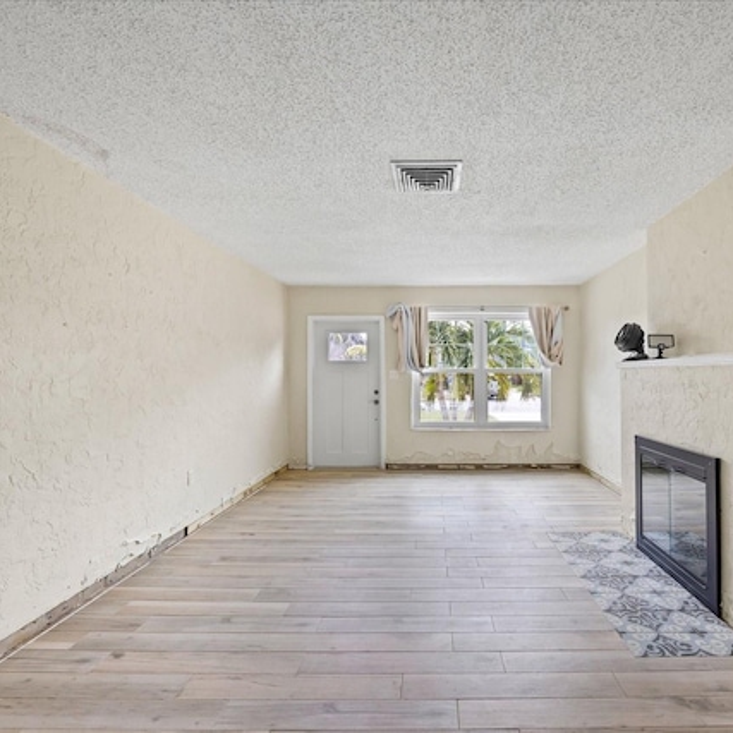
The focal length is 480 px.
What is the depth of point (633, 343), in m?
3.384
